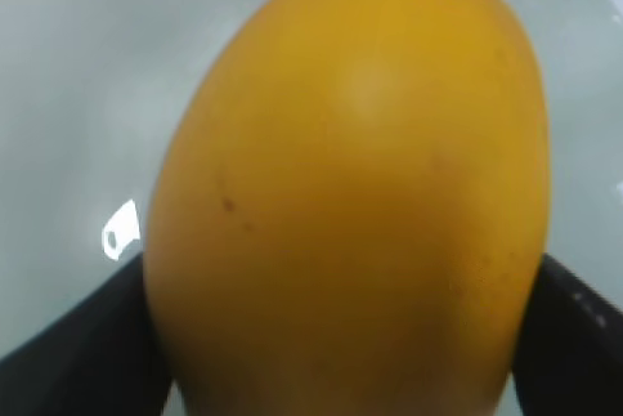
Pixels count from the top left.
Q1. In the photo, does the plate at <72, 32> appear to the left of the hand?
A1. yes

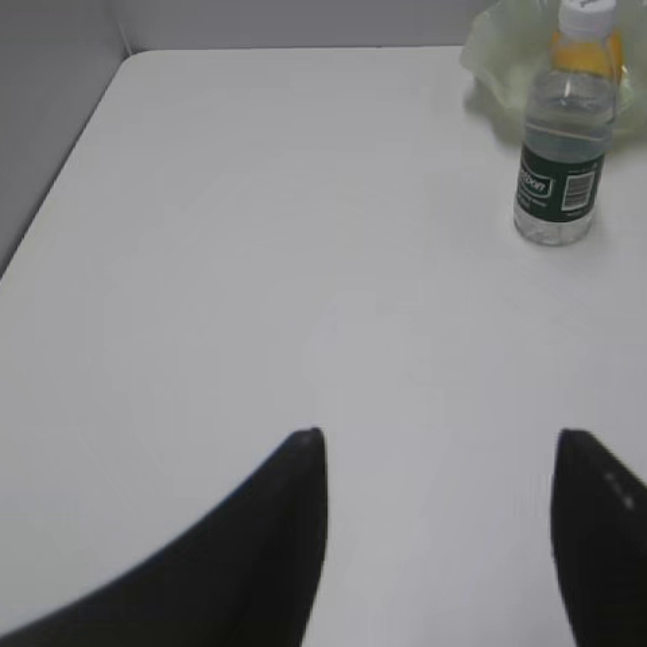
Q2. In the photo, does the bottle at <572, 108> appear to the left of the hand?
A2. no

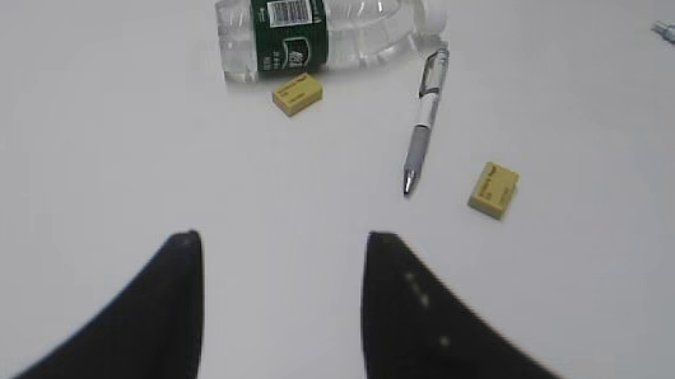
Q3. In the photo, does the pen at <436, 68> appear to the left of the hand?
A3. no

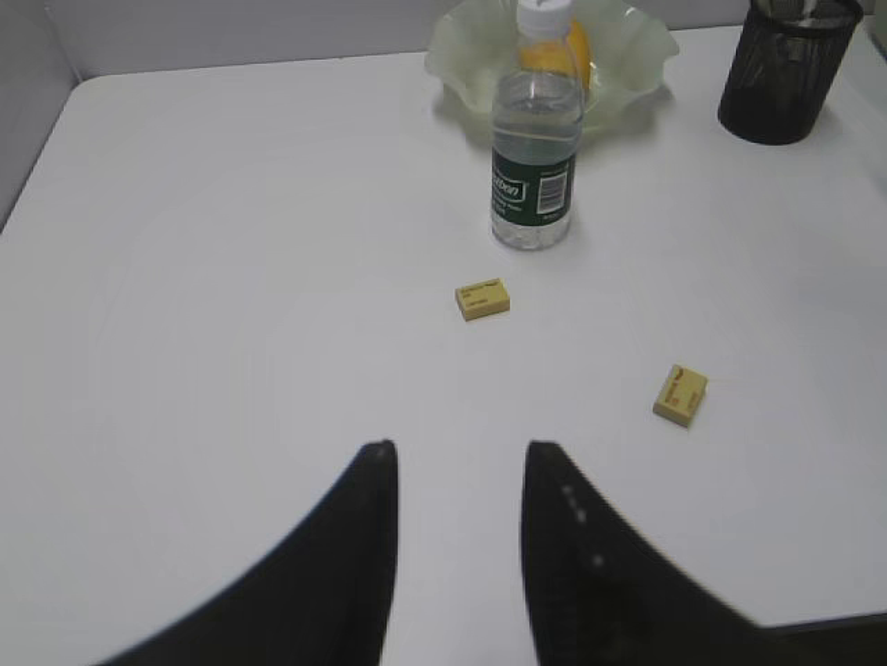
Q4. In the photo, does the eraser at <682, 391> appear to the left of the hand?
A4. no

